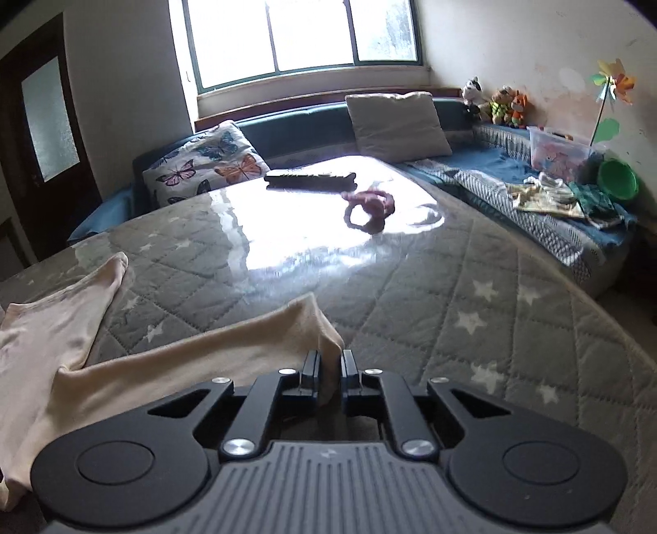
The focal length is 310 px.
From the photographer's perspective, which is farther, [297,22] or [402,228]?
[297,22]

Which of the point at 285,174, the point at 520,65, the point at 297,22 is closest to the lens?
the point at 285,174

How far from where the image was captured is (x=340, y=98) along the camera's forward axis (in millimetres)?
1984

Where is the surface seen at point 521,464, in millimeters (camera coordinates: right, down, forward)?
(40, 37, 45)

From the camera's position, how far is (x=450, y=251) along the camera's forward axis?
10.42 inches

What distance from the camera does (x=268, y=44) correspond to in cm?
193.2

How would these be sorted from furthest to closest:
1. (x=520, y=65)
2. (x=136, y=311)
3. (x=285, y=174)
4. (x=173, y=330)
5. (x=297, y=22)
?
(x=297, y=22) → (x=520, y=65) → (x=285, y=174) → (x=136, y=311) → (x=173, y=330)

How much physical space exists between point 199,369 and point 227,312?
8.0 centimetres

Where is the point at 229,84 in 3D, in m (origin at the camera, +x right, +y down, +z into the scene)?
(-0.810, -1.649, 2.029)

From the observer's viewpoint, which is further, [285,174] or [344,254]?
[285,174]

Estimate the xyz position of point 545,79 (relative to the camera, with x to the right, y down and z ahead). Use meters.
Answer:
(1.285, -1.217, 1.138)

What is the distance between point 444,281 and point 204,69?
268.4 cm

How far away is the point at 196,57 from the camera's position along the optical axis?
182.5 centimetres

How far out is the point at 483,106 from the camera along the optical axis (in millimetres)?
1645

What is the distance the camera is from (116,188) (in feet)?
5.274

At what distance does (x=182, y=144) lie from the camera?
1.505m

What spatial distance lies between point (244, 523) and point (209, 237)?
369 mm

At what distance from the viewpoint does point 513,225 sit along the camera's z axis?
1.067 metres

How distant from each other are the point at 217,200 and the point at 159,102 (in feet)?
5.313

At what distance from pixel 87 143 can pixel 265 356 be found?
7.252ft

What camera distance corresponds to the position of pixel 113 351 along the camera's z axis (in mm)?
215

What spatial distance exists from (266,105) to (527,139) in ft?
5.682

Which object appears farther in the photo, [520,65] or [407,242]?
[520,65]
